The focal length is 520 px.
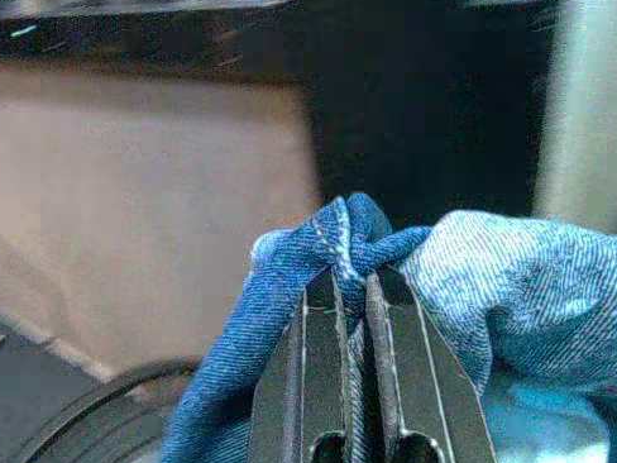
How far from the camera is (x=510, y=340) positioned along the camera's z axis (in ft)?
0.323

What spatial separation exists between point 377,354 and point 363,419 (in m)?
0.012

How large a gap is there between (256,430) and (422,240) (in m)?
0.052

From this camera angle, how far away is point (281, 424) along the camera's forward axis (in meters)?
0.070

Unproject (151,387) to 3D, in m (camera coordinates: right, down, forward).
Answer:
(-0.117, 0.116, 0.383)

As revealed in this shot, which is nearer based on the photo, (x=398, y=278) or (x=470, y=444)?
(x=470, y=444)

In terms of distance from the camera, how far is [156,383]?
1.263 feet

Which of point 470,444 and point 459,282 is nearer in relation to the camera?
point 470,444

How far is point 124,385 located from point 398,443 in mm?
351

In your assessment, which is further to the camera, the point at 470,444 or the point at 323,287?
the point at 323,287

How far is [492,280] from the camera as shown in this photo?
93 mm

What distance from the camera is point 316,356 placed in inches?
3.10

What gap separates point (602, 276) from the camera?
9.3 centimetres

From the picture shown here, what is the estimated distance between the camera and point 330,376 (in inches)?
2.98

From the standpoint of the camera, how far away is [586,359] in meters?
0.098

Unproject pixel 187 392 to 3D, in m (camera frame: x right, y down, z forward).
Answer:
(-0.025, 0.034, 0.108)
